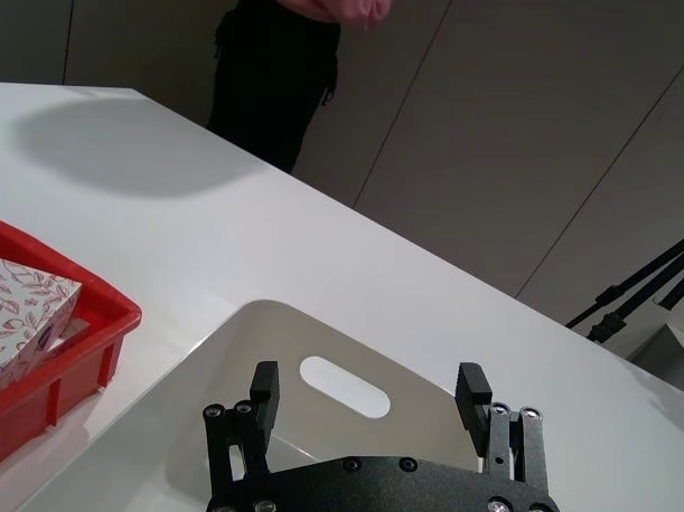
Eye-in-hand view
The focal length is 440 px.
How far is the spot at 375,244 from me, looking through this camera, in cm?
roughly 81.3 centimetres
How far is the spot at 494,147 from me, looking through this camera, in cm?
roughly 179.1 centimetres
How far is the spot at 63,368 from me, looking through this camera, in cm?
roughly 28.4 centimetres
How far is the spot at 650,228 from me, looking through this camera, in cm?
roughly 177.8 centimetres
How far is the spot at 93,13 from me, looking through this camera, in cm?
roughly 135.6 centimetres
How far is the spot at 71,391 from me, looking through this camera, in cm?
roughly 32.4 centimetres
